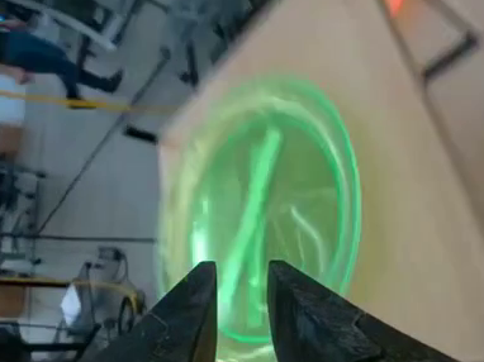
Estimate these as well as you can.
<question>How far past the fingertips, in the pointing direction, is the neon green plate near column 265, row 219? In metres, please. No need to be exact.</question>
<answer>0.10 metres.</answer>
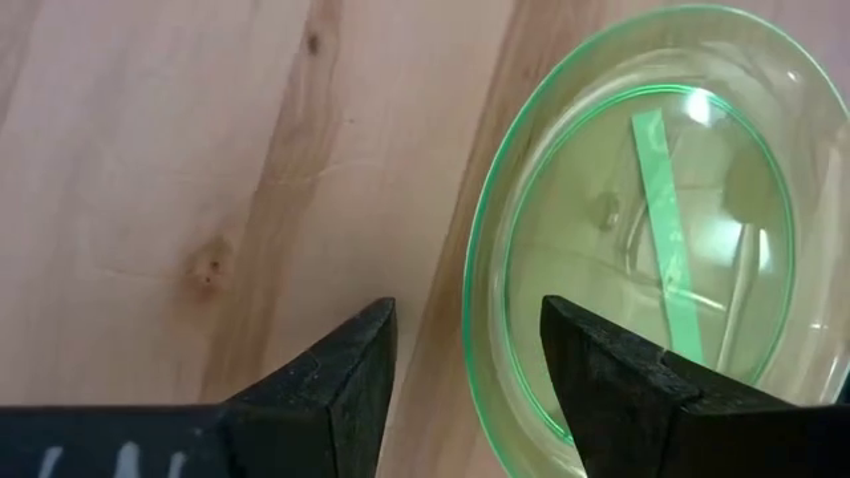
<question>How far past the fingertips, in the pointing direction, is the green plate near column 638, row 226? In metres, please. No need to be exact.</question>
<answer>0.03 metres.</answer>
